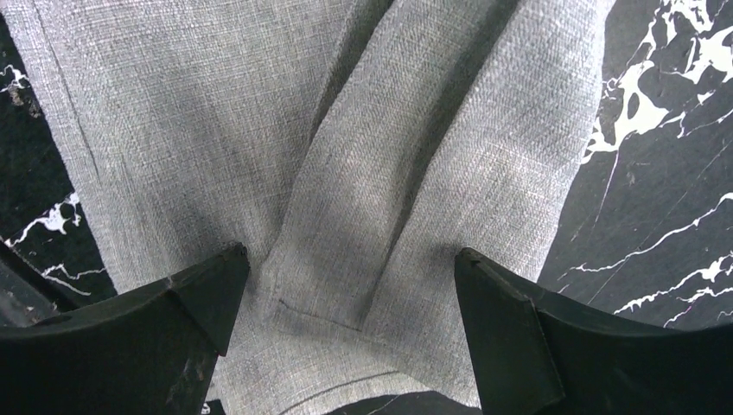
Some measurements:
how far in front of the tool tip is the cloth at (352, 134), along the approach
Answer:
Projected onto the approach axis, the distance from the fingertips to the cloth at (352, 134) comes to 2.5 centimetres.
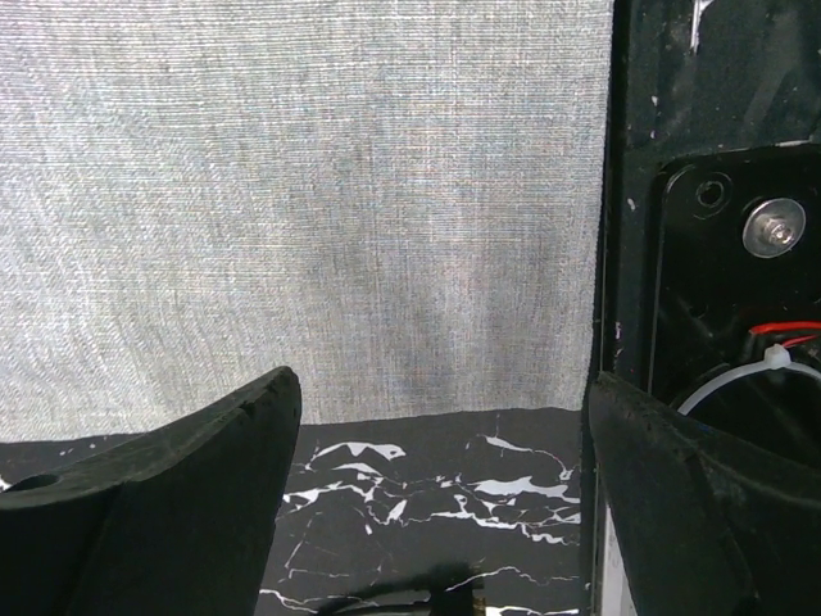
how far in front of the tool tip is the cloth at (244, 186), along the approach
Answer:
Projected onto the approach axis, the distance from the fingertips to the cloth at (244, 186) comes to 5.2 centimetres.
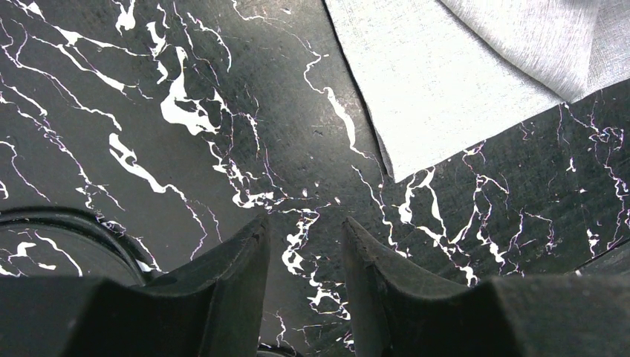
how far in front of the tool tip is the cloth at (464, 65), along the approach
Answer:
Projected onto the approach axis, the distance from the fingertips to the cloth at (464, 65) comes to 13.2 centimetres.
